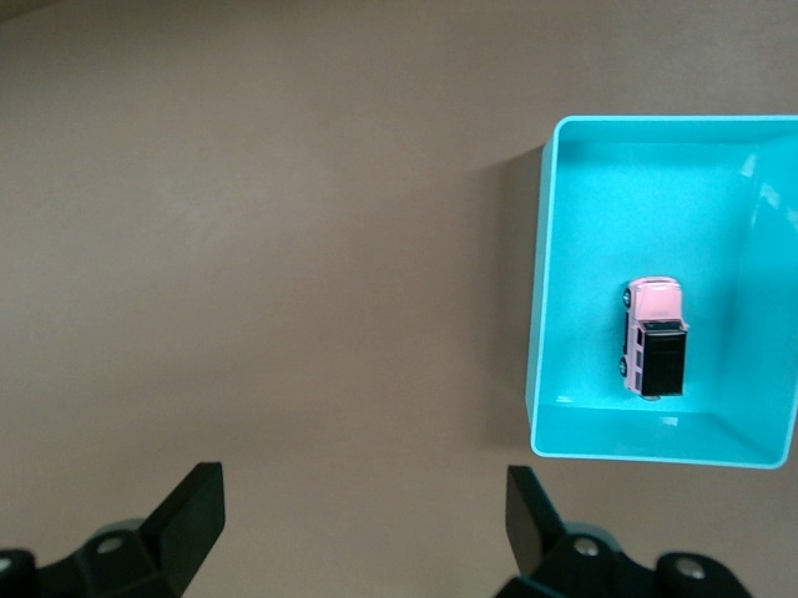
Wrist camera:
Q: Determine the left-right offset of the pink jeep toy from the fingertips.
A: 27.1 centimetres to the right.
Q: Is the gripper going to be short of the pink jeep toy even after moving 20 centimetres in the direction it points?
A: Yes.
